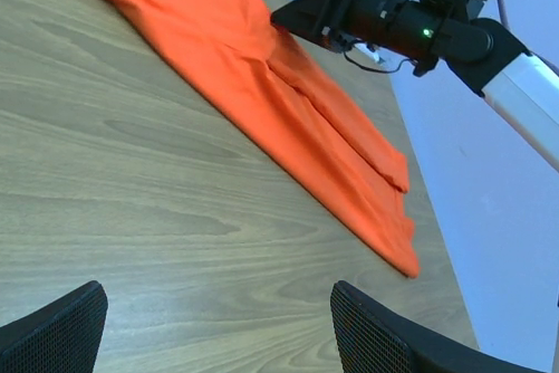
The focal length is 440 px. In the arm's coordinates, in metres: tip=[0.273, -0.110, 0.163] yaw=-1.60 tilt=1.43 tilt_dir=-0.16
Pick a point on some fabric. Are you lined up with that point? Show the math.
Fabric: pixel (194, 12)
Where the gripper would land if it went straight down: (39, 360)
Gap right in the image ≈ 0.078 m
Gap up in the image ≈ 0.366 m
Image right, in the arm's axes = (cos(yaw), sin(yaw)) = (cos(-1.60), sin(-1.60)) = (-0.029, -1.000)
Image up, in the arm's axes = (-sin(yaw), cos(yaw)) = (1.000, -0.029)
Move = gap right · image right + gap up · image up = 0.078 · (-0.029, -1.000) + 0.366 · (1.000, -0.029) = (0.364, -0.089) m
Goal = tip + move = (0.273, -0.110) + (0.364, -0.089) = (0.637, -0.199) m
Length of the move = √(0.364² + (-0.089)²) = 0.375 m
Lined up (within 0.02 m)? 0.375 ≥ 0.02, so no
